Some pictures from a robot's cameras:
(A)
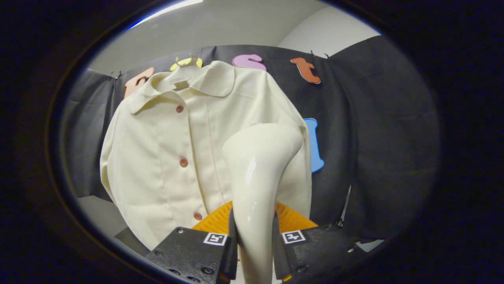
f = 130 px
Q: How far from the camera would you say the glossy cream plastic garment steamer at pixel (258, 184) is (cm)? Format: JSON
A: {"value_cm": 10.5}
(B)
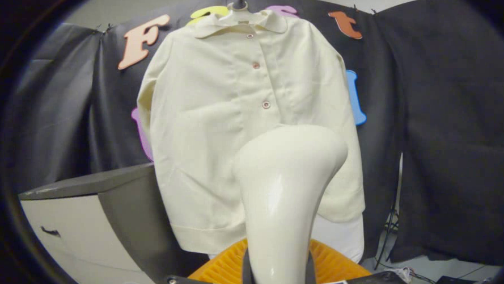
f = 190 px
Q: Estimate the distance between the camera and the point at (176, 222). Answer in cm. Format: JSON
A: {"value_cm": 30.2}
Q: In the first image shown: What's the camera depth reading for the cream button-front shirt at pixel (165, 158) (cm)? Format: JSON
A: {"value_cm": 16.4}
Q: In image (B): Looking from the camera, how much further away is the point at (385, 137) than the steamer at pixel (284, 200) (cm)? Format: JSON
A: {"value_cm": 62.8}
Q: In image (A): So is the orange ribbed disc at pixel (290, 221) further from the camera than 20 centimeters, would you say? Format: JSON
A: {"value": false}
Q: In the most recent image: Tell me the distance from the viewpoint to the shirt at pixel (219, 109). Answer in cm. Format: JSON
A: {"value_cm": 32.9}
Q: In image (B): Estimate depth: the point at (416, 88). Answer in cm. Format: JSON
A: {"value_cm": 68.1}
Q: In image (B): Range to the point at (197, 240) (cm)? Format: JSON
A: {"value_cm": 29.3}
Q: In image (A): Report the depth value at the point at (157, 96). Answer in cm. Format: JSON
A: {"value_cm": 17.1}
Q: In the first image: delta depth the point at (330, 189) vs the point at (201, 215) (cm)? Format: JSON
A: {"value_cm": 43.7}
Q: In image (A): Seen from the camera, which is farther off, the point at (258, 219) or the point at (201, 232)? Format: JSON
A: {"value": "point at (258, 219)"}
